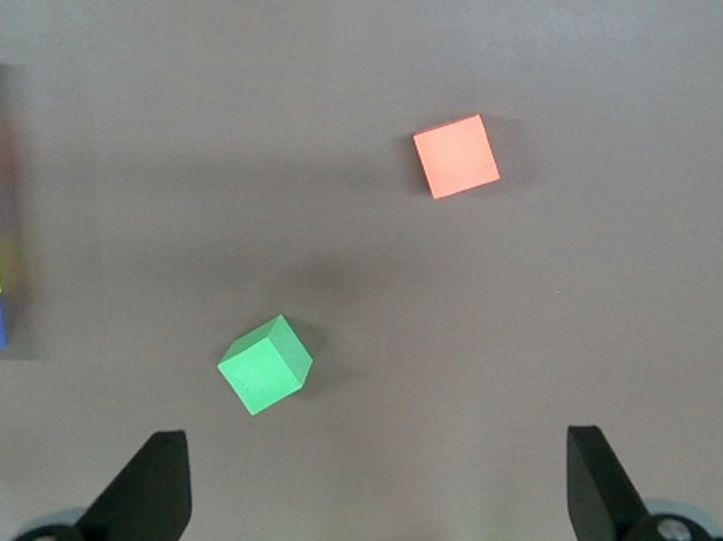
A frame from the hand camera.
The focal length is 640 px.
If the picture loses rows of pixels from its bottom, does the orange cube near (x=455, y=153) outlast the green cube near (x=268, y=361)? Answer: Yes.
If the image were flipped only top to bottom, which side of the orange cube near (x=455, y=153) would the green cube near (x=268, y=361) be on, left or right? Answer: Left.
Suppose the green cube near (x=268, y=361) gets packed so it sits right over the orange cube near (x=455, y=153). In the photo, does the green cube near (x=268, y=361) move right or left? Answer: Right.
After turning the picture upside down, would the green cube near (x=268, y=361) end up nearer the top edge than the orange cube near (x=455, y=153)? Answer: Yes.
